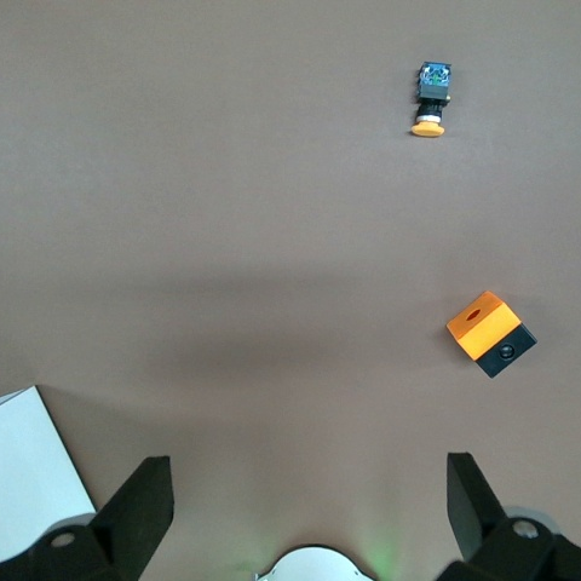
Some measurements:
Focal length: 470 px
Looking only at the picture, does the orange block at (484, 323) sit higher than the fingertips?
Yes.
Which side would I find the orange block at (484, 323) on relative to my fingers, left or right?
Right, judging by the image.
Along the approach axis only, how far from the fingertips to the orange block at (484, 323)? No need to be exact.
39 cm in the pointing direction.
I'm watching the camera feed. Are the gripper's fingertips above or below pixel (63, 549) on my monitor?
The gripper's fingertips appear above pixel (63, 549) in the photo.
